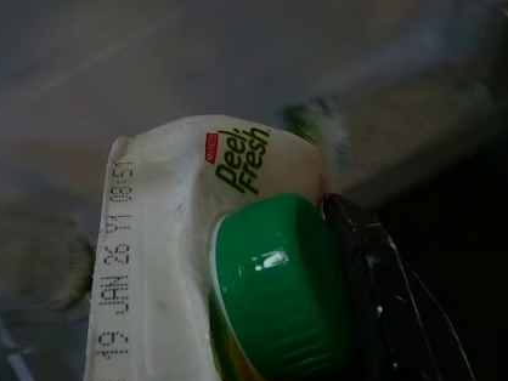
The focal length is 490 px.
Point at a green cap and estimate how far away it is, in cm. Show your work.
Location: (281, 286)
Endpoints: (249, 206), (318, 375)
Size in pixels = √((318 - 249)² + (375 - 206)²) = 183 px
Actual size ≈ 2.8 cm
Depth = focal length · actual size / size in pixels = 490 · 2.8 / 183 = 7.5 cm
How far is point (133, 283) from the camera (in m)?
0.08
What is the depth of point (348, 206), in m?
0.09
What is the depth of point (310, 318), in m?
0.07
